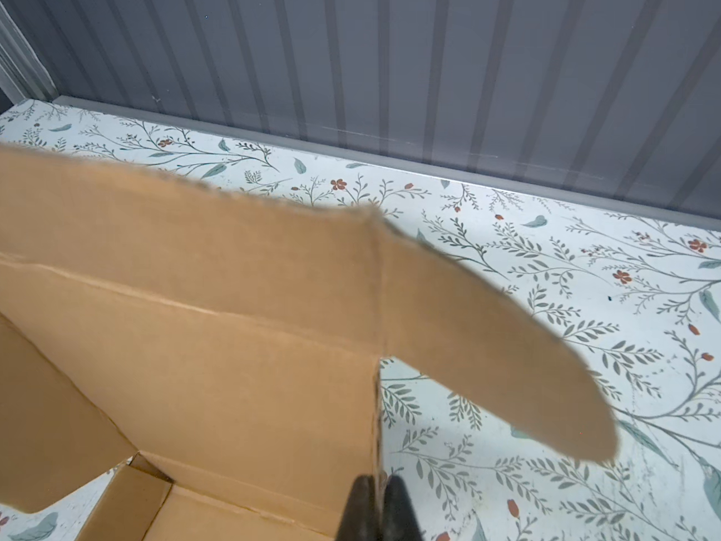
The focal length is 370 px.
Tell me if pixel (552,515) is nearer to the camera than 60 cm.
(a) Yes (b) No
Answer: a
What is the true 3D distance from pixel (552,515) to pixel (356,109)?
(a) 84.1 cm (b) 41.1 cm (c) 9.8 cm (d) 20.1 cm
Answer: b
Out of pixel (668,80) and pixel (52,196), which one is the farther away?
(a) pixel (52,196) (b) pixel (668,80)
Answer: b
